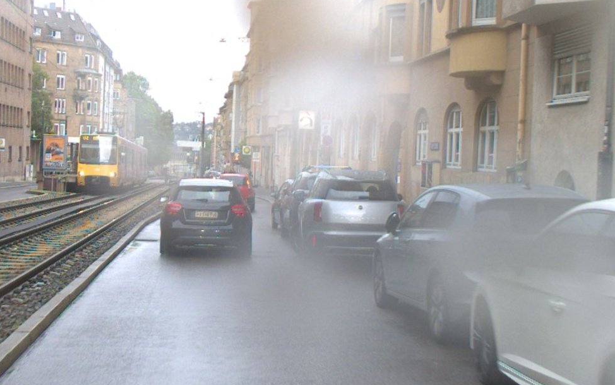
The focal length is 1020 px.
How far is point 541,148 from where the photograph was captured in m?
20.8

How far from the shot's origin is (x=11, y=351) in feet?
26.2

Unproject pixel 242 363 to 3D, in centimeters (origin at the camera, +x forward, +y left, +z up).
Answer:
(837, 54, -133)

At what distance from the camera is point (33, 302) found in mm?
11621

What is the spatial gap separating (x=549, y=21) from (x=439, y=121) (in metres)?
9.36

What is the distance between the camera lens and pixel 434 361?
28.3 ft

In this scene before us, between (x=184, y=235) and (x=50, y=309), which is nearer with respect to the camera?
(x=50, y=309)

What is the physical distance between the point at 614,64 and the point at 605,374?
485 inches

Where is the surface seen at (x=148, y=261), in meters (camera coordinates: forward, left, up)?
(17.90, 2.82, -1.17)

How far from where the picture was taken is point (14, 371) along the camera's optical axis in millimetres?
7707

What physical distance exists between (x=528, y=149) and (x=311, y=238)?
22.3 ft

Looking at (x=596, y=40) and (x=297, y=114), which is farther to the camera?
(x=297, y=114)

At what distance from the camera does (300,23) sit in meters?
72.9

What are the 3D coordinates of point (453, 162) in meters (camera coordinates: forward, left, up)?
(28.47, -3.98, 0.77)

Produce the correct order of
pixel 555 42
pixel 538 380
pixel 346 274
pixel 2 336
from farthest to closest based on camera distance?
pixel 555 42 > pixel 346 274 > pixel 2 336 > pixel 538 380

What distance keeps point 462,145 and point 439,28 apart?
4239 millimetres

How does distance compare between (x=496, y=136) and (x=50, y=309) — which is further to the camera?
(x=496, y=136)

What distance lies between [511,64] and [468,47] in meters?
1.22

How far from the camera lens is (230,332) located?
32.9 ft

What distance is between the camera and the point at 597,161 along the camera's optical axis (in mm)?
18083

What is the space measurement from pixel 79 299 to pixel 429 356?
5.01 metres

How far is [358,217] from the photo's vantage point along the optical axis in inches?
666

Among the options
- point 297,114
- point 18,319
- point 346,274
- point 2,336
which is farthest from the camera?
point 297,114
